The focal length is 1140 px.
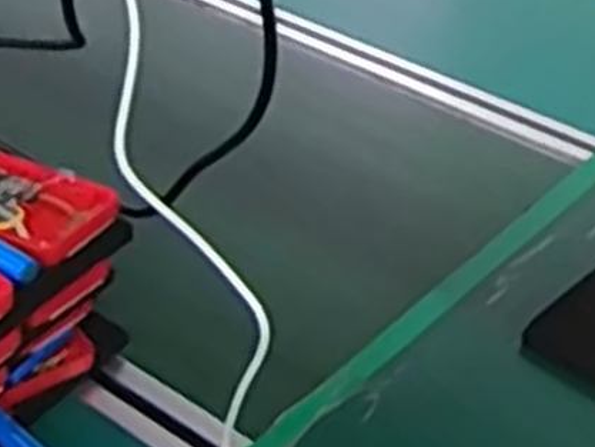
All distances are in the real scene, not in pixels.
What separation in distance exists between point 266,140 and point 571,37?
93.3cm

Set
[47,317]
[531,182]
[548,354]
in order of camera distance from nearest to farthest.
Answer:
[47,317]
[548,354]
[531,182]

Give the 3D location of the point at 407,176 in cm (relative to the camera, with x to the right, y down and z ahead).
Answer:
(9.6, -4.1, 98.0)

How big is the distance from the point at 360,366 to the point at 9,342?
7.98 inches

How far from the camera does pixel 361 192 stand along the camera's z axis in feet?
3.223

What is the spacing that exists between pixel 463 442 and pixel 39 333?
0.805 feet

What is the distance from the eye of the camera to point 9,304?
578 mm

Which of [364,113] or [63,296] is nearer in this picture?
[63,296]

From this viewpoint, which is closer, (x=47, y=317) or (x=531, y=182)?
(x=47, y=317)

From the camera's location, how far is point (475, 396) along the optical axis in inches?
26.55

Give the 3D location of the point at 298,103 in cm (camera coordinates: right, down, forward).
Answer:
(0.2, -10.5, 99.6)

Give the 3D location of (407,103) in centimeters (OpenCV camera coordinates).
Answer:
(9.7, -10.5, 98.9)

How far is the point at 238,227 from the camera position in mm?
986

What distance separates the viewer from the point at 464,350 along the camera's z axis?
0.693 metres

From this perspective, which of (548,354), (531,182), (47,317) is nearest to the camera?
(47,317)

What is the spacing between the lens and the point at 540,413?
676mm

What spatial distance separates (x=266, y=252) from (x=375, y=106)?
0.524 ft

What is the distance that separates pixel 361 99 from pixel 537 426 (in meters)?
0.405

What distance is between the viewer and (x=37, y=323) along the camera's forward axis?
614mm

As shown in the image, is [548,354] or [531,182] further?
[531,182]

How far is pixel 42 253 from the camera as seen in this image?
0.609m

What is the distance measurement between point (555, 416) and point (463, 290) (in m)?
0.105

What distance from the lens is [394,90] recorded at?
0.994m
